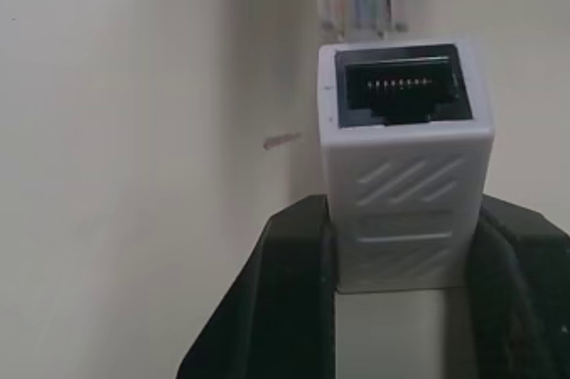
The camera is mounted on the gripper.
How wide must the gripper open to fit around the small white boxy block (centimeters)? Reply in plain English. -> Side to side, the width of the small white boxy block is about 1.9 cm.
